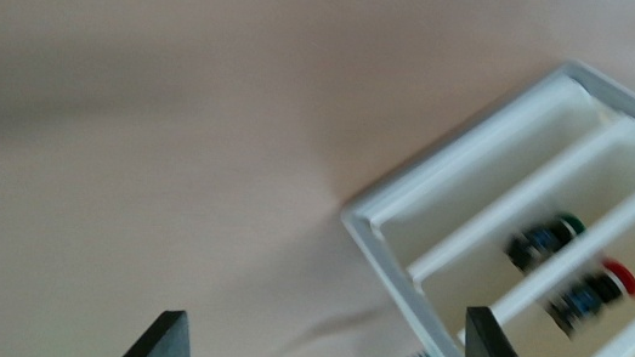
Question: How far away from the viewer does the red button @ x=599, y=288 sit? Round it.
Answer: Its depth is about 42 cm.

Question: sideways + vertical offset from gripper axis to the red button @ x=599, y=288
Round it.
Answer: Go 23 cm right and 9 cm down.

